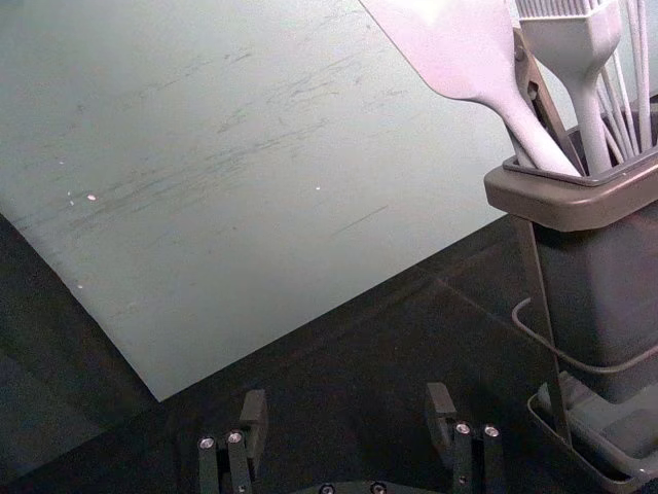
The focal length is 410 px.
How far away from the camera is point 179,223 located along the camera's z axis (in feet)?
2.126

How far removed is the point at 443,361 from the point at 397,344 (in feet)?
0.155

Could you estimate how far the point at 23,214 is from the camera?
1.895ft

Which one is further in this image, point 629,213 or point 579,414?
point 579,414

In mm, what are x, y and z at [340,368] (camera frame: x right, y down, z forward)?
(9, 114, 360)

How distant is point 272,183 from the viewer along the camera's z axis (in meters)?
0.677

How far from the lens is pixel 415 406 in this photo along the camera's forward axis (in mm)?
301

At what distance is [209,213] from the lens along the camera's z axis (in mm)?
658

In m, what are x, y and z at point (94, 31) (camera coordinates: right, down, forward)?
(-0.318, -0.281, 0.539)

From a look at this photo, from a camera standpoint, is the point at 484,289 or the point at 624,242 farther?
the point at 484,289

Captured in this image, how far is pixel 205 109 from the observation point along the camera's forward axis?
611mm

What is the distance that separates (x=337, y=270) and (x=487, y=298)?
16.51 inches

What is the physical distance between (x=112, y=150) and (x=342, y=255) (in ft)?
1.357

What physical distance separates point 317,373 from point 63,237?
1.545 feet

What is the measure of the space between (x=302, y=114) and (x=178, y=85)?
0.192m

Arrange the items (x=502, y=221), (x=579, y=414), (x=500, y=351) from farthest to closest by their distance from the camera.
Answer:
1. (x=502, y=221)
2. (x=500, y=351)
3. (x=579, y=414)

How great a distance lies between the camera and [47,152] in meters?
0.564

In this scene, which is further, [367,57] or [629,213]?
[367,57]

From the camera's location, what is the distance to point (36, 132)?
552 mm

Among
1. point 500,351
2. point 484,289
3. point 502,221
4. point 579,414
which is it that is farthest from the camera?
point 502,221

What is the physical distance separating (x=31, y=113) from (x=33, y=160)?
0.205 feet

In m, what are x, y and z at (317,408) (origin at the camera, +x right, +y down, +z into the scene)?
(-0.011, 0.137, 0.333)

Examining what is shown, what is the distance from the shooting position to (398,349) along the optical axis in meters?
0.354
